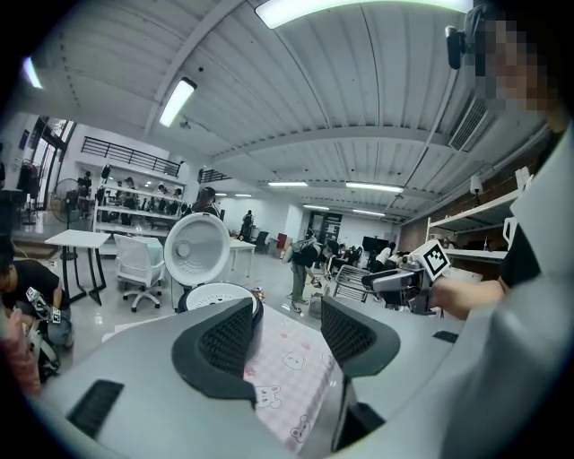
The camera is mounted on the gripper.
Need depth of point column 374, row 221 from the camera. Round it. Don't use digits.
Four hundred thirty-seven centimetres
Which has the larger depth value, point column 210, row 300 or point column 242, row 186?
Point column 242, row 186
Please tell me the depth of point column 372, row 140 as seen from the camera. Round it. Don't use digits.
One hundred fifty centimetres
